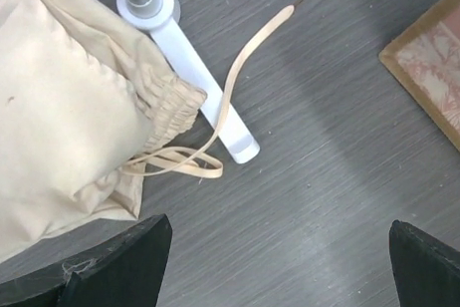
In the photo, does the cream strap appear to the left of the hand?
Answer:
yes
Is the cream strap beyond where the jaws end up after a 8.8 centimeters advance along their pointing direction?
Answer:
yes
